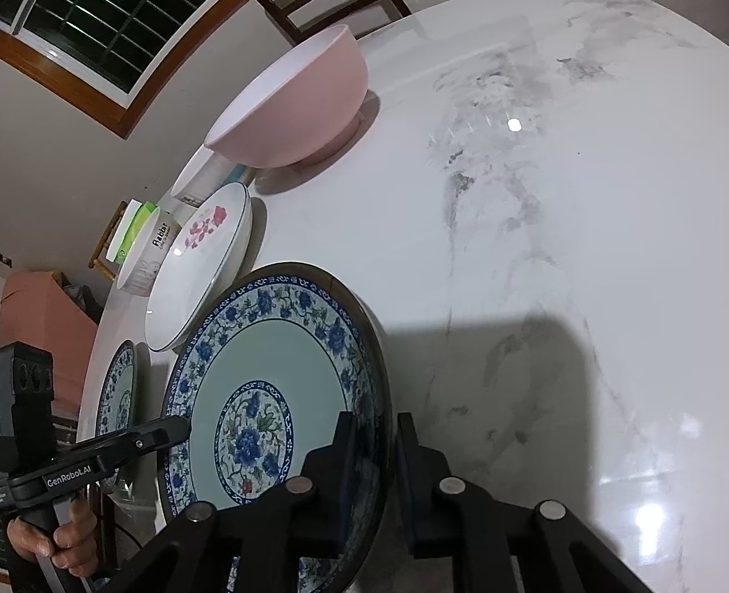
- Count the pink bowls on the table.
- One
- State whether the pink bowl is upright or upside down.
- The pink bowl is upright.
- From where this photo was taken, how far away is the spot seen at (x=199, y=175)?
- 0.286 m.
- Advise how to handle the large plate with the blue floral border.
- Grip it gently but securely by the rim and keep it from knocking against the other dishes, as it may chip or break.
